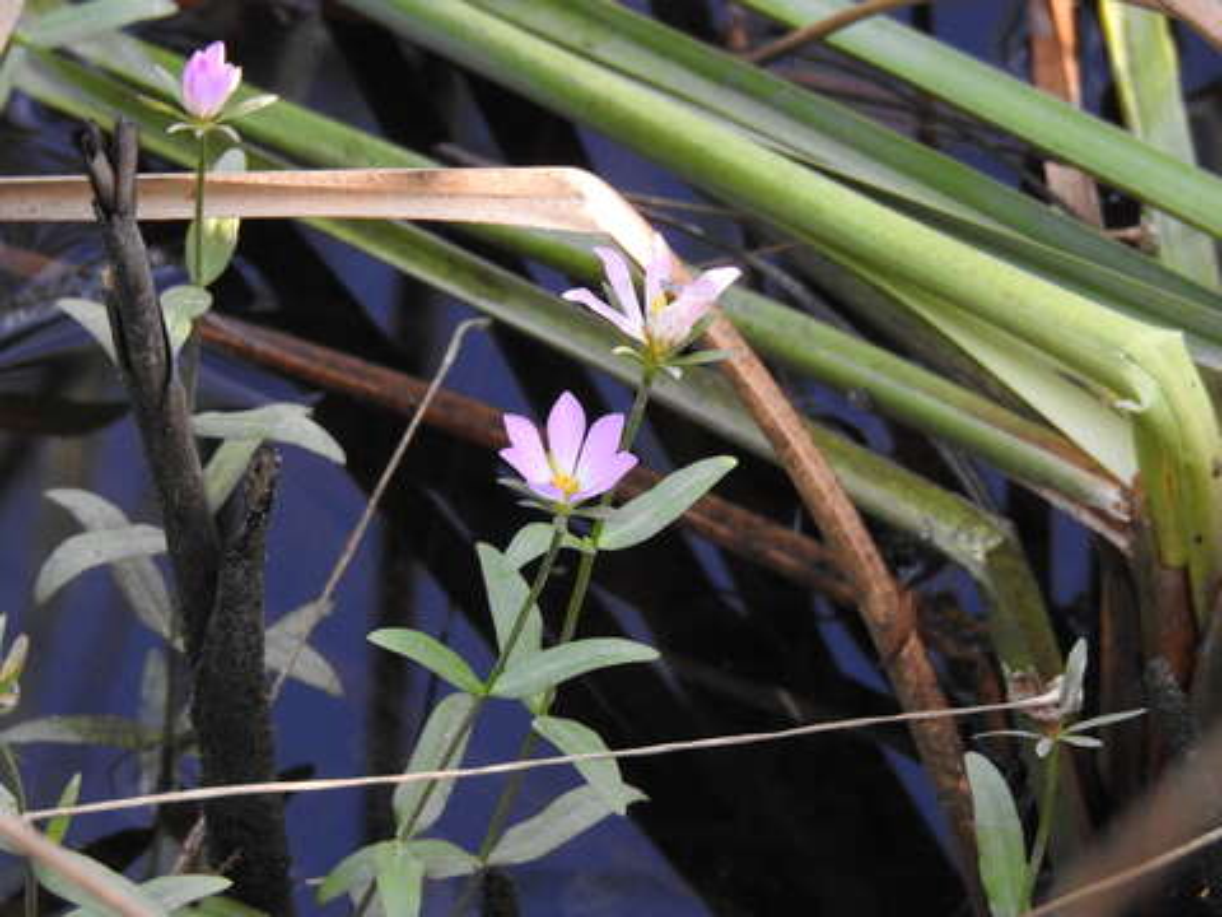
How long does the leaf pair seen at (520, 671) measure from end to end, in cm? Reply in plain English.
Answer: 5.4 cm.
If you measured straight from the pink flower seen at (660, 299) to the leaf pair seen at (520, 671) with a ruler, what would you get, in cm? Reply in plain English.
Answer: Straight line: 8.1 cm.
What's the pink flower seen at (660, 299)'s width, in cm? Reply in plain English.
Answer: It's about 2.7 cm across.
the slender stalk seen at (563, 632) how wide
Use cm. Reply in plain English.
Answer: That'd be about 0.2 cm.
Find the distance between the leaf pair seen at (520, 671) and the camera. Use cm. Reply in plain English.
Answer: Approximately 53.2 cm.
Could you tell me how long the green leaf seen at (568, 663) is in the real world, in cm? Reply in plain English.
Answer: It measures roughly 3.1 cm.
